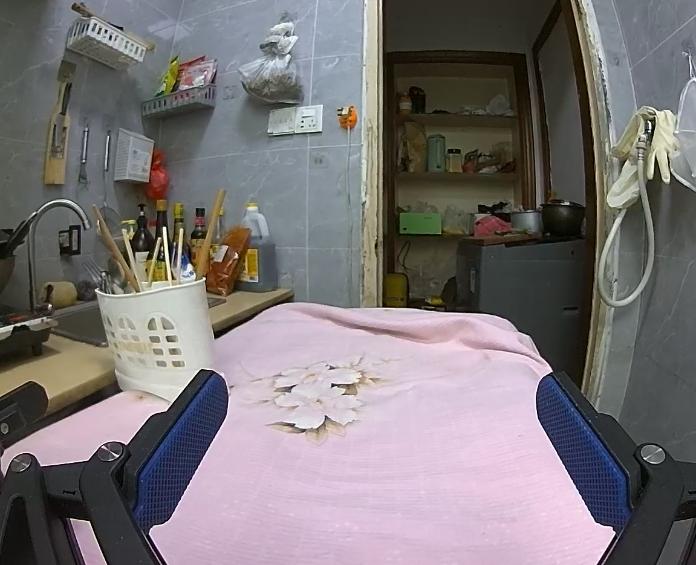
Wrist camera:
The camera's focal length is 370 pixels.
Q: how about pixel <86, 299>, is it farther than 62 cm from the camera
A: yes
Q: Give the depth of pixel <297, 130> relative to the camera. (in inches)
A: roughly 40.6 in
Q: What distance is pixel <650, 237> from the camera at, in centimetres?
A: roughly 72.9 cm
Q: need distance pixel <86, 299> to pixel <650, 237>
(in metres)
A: roughly 1.519 m
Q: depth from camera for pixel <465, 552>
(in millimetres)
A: roughly 162 mm
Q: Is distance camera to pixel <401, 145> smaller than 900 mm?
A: no
